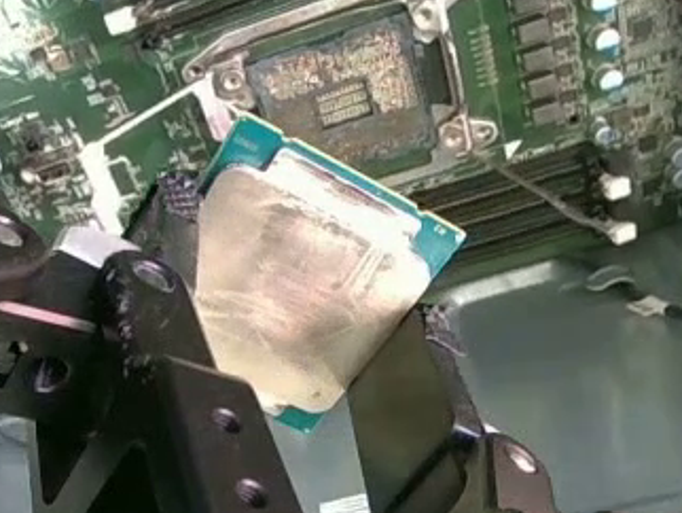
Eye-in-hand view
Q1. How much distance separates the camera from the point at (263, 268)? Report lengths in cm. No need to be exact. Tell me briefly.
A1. From the lens, the point at (263, 268) is about 14cm away.

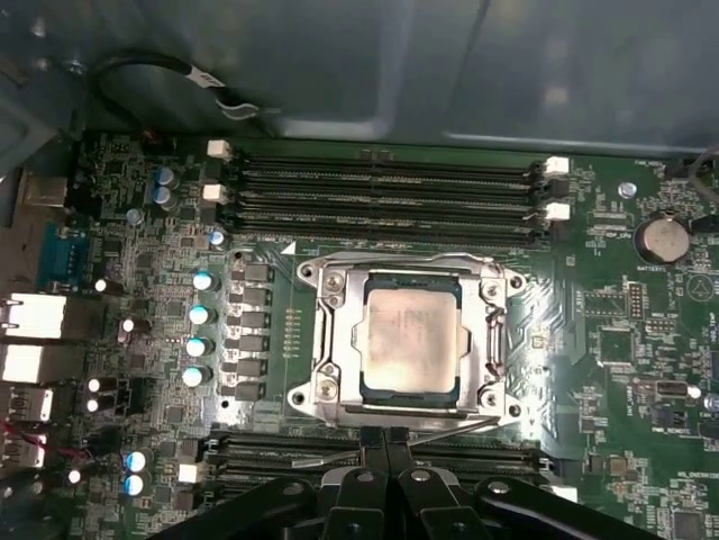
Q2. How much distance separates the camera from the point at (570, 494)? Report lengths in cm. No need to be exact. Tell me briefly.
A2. From the lens, the point at (570, 494) is about 17cm away.

